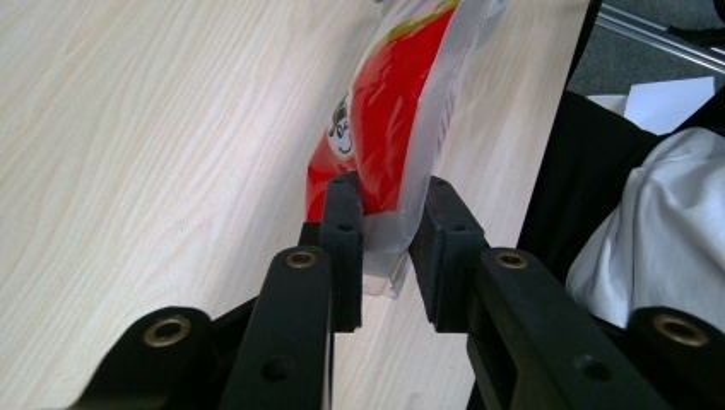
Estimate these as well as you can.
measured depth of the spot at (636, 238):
0.321 m.
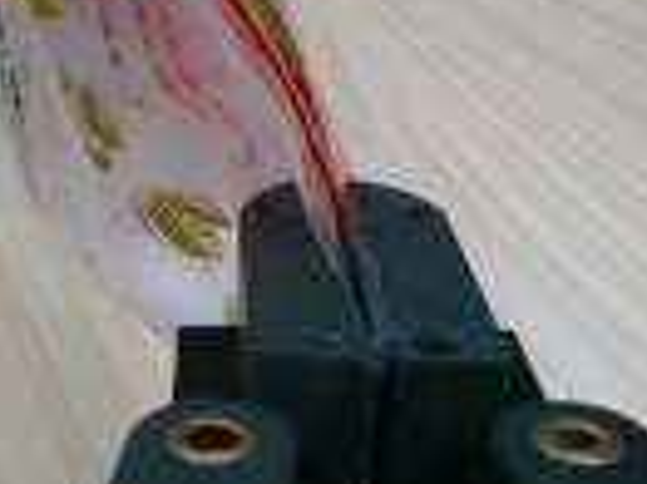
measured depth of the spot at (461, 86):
0.399 m.
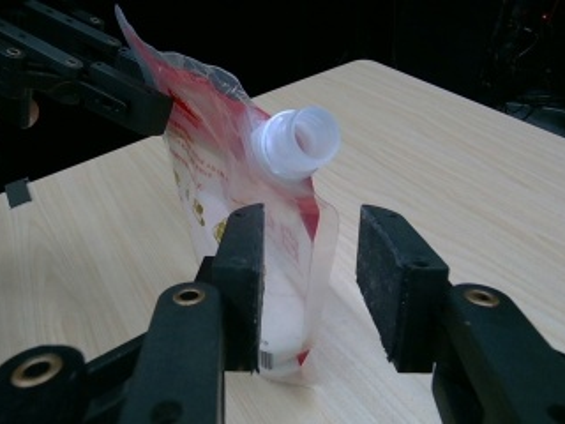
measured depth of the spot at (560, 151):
0.420 m.
